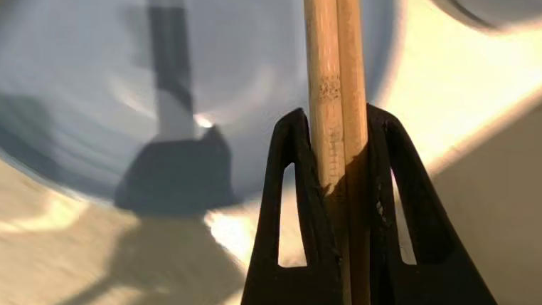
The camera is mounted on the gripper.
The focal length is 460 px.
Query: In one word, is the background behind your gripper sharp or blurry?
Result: Blurry
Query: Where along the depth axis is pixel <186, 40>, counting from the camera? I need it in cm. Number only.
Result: 21.9
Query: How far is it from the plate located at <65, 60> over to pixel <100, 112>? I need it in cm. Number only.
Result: 2.6
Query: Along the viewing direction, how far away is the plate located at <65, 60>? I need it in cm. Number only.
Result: 20.1
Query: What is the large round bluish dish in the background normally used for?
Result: It is normally used for holding or serving food.
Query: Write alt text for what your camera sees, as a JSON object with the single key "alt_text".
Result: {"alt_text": "Black gripper fingers around slim wooden sticks, with a blurry bluish plate and strong shadows on a sunlit surface behind."}
